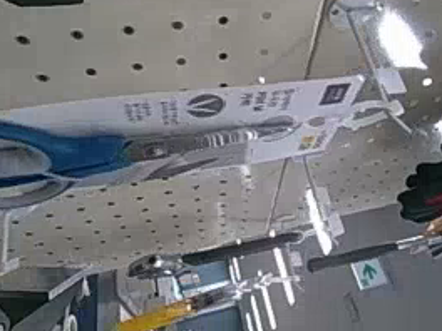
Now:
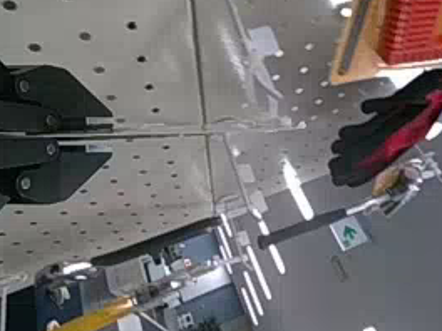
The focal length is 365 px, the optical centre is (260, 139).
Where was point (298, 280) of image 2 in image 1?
[307, 314]
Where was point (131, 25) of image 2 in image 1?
[264, 52]
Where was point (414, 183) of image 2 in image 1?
out of view
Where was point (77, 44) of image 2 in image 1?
[215, 61]
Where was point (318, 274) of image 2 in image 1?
[330, 311]
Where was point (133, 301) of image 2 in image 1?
[188, 306]
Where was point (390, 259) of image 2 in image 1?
[410, 306]
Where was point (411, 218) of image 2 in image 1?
[436, 265]
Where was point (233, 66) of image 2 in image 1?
hidden
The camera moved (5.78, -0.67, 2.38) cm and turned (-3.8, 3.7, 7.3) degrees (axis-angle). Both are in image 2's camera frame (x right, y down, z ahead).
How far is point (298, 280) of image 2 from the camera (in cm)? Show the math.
Match in image 1: (307, 314)
Lens distortion: small
With the camera's turn undone = (307, 314) rotated by (3.8, -3.7, -7.3) degrees = (302, 278)
Parallax in x = 302 − 298 = 4 px, too small to triangulate
Depth by eye ≈ 379.4 cm
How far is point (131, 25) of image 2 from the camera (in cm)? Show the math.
Match in image 1: (264, 52)
Lens distortion: small
With the camera's turn undone = (264, 52) rotated by (3.8, -3.7, -7.3) degrees = (227, 28)
Parallax in x = 227 − 131 = 96 px
Pixels from centre = 227 − 260 = -33 px
Depth = (focal length × move right − pixels from centre × move ahead) / parallax = (365 × 5.78 − (-33) × 2.38) / 96 = (2109.7 − (-78.54)) / 96 = 2188.24 / 96 = 22.8 cm
